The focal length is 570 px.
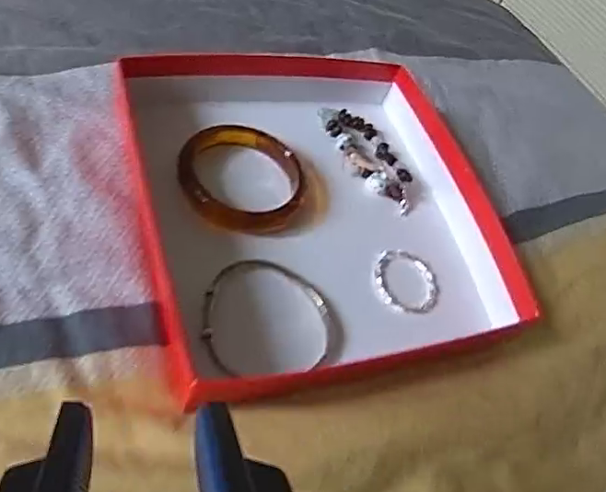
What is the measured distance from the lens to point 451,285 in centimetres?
33.9

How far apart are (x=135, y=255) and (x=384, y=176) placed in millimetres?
167

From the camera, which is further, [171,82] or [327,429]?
[171,82]

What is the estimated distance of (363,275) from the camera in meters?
0.320

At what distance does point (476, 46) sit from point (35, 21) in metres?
0.440

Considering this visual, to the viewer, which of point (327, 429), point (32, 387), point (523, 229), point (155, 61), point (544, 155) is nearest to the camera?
point (32, 387)

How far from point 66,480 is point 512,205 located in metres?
0.385

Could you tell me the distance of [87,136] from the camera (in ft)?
1.019

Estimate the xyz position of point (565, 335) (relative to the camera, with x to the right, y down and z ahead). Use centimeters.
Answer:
(17.8, 5.5, 34.6)

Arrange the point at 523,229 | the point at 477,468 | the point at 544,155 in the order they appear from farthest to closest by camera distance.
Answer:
1. the point at 544,155
2. the point at 523,229
3. the point at 477,468

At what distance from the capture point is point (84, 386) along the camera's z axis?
0.739 feet

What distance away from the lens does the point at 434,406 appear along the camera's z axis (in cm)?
27.2

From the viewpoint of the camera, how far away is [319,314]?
0.966ft

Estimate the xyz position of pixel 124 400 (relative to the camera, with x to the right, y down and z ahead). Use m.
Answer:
(-0.075, 0.067, 0.229)

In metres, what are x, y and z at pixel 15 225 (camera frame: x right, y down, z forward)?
(-0.145, -0.011, 0.261)

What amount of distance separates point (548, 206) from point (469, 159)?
0.251ft

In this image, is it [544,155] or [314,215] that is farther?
[544,155]

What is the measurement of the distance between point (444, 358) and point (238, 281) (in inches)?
4.50

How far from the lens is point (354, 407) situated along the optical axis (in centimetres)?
25.5

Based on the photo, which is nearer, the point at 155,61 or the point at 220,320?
the point at 220,320

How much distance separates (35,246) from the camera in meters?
0.257

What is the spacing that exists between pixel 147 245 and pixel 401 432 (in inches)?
5.90

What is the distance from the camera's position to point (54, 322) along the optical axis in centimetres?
23.9
